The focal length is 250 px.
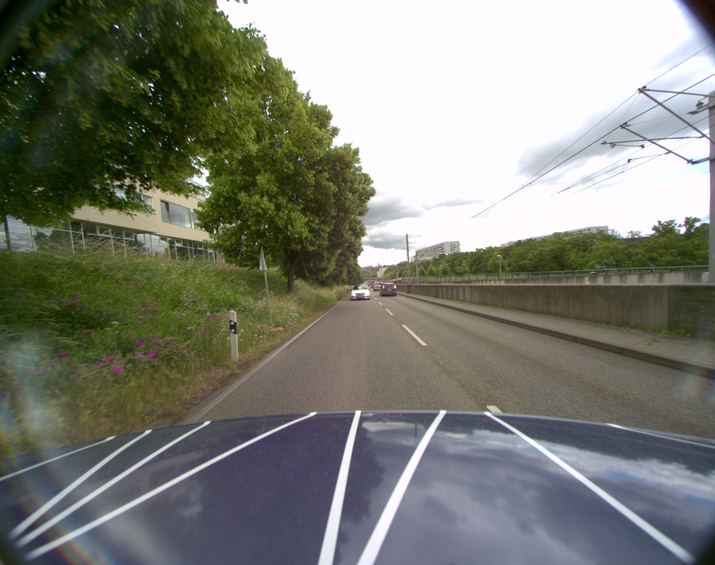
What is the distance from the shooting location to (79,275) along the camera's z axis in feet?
21.5

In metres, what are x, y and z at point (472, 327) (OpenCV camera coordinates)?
(4.05, 1.50, 8.97)

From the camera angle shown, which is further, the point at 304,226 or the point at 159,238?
the point at 159,238

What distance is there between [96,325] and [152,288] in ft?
12.3

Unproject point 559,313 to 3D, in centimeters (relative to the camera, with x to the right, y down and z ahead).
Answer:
(650, 93, 815)

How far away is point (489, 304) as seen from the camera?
12419mm

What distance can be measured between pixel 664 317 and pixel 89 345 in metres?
10.8

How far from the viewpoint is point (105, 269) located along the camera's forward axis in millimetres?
6365

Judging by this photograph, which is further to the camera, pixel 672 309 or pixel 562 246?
pixel 562 246

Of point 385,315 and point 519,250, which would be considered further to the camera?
point 519,250

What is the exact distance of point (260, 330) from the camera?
7.62 meters

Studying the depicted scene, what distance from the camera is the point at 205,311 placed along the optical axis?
793 cm

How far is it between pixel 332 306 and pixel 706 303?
16.6 metres

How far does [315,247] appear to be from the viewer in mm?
13676

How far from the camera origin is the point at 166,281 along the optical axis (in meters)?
7.90

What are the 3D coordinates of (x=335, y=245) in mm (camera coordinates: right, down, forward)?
(-1386, -2391, 14960)

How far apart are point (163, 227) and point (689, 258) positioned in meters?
74.0

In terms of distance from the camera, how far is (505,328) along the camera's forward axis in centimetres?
856

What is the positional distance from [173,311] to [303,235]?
638 centimetres

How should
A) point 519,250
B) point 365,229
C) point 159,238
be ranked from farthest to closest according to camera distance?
1. point 519,250
2. point 159,238
3. point 365,229

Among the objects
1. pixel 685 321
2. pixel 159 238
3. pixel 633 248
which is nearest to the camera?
pixel 685 321

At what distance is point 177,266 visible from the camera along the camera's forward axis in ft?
30.0

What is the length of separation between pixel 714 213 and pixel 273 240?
16796mm
